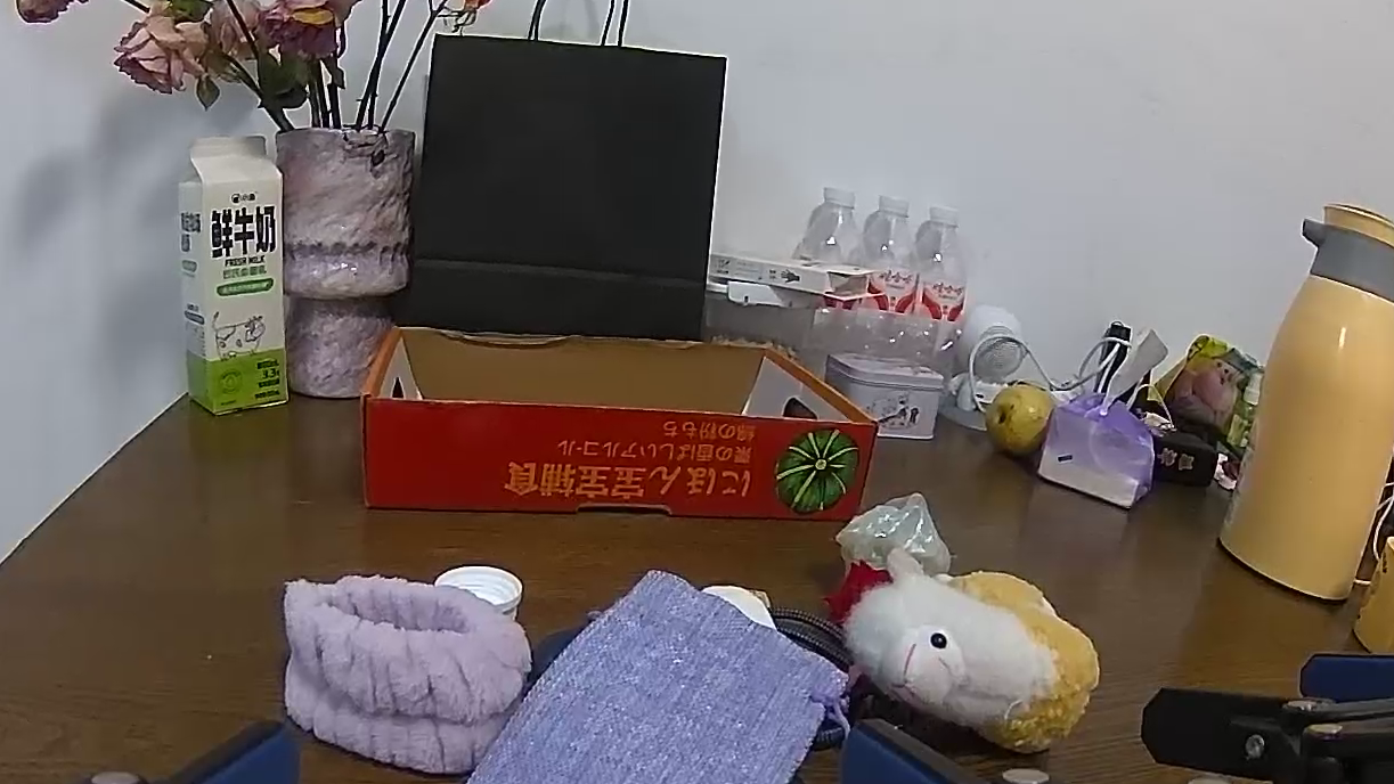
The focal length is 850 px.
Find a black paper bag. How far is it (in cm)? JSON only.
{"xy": [564, 187], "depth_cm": 68.3}
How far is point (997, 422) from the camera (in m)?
0.744
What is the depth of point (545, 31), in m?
0.725
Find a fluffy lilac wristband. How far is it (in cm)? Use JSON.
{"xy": [400, 671], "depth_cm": 27.7}
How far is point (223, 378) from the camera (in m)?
0.666
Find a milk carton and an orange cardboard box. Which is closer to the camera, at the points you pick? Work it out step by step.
Milk carton: at (229, 197), depth ≈ 61.3 cm
Orange cardboard box: at (571, 424), depth ≈ 50.4 cm
Compare the depths: 50.4 < 61.3
Answer: orange cardboard box
